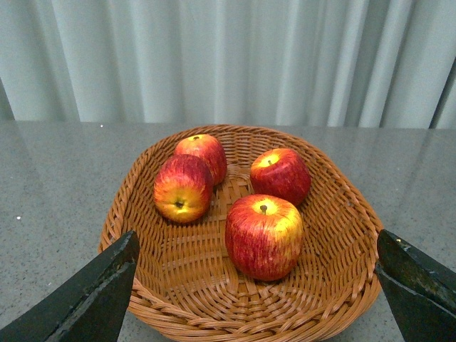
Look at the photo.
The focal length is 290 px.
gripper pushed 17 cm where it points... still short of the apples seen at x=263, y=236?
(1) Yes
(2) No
(2) No
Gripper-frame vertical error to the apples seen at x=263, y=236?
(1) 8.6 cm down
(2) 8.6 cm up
(1) 8.6 cm down
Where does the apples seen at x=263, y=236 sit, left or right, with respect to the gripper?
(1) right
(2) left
(1) right
